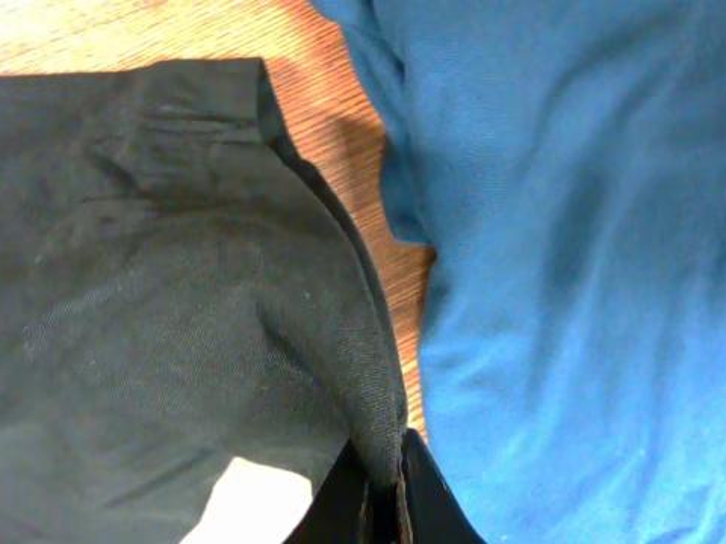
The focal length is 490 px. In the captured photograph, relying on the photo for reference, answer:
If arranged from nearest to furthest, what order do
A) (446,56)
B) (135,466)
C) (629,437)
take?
(446,56) < (135,466) < (629,437)

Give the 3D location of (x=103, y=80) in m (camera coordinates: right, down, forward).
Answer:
(-0.123, -0.091, 0.235)

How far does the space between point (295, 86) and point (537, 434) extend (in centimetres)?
24.1

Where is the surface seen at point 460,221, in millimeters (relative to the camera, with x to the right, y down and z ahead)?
(46, -24, 227)

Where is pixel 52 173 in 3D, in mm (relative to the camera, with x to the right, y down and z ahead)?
(-144, -46, 231)

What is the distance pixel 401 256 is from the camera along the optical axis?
0.271m

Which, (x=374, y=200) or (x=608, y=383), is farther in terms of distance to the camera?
(x=608, y=383)

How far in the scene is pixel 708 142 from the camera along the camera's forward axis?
30.1 cm

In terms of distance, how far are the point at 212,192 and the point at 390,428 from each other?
18.0 cm

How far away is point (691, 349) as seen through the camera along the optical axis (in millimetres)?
312

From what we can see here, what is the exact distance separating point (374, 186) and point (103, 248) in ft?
0.445

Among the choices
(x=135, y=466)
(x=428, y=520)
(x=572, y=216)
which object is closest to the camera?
(x=428, y=520)

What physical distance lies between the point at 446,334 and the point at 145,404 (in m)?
0.152

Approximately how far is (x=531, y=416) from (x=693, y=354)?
12.5cm

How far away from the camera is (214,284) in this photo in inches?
9.09

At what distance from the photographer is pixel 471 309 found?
9.75 inches

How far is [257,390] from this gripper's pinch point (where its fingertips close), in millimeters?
156

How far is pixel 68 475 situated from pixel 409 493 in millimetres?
235

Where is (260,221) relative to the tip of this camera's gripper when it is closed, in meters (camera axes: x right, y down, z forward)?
(-0.051, -0.058, 0.135)

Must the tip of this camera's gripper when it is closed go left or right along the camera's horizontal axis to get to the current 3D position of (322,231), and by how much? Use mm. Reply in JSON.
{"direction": "left", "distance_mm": 22}

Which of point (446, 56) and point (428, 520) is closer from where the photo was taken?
point (428, 520)

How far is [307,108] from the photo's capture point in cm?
25.6

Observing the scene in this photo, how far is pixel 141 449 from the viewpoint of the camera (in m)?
0.242

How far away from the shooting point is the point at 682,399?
0.315 meters

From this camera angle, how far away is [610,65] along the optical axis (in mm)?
280

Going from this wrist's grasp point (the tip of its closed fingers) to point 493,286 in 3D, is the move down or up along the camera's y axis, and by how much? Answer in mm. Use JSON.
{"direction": "up", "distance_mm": 27}

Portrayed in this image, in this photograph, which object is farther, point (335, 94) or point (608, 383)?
point (608, 383)
